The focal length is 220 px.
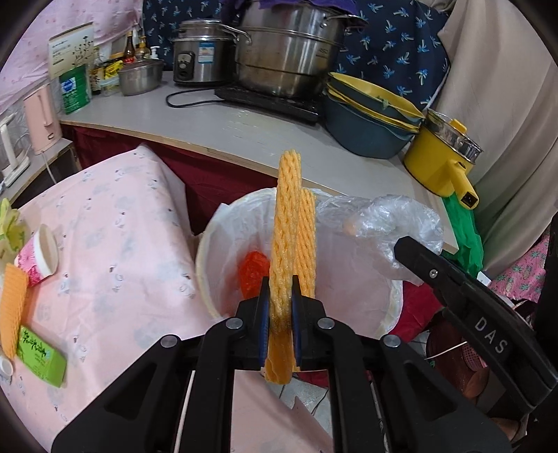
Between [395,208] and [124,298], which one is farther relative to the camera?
[124,298]

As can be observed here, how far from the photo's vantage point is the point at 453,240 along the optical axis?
308 millimetres

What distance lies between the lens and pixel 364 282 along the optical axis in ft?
0.995

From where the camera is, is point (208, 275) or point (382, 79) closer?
point (208, 275)

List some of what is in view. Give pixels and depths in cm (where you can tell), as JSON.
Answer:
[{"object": "pink-clothed table", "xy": [104, 226], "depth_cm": 23.1}, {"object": "yellow-orange foam net sleeve", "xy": [289, 222]}, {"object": "green packet", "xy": [42, 351]}, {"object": "white-lined trash bin", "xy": [216, 244], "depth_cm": 25.6}, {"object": "paper cup", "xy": [34, 253]}]

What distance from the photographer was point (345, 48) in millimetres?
569

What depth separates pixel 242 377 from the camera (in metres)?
0.161

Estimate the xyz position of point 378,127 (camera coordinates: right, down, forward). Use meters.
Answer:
(0.186, -0.186, 0.343)

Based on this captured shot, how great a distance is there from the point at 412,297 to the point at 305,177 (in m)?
0.554

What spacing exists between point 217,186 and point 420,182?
50.5 centimetres

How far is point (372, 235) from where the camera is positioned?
134 mm

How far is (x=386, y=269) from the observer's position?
0.431ft

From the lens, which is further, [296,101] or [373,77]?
[373,77]

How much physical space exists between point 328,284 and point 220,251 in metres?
0.225

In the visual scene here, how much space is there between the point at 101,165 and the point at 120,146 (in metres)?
0.251

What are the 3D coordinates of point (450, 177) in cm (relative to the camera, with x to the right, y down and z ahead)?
(33.6, -9.5, 31.6)

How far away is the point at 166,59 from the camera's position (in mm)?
754

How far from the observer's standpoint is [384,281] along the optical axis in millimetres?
258
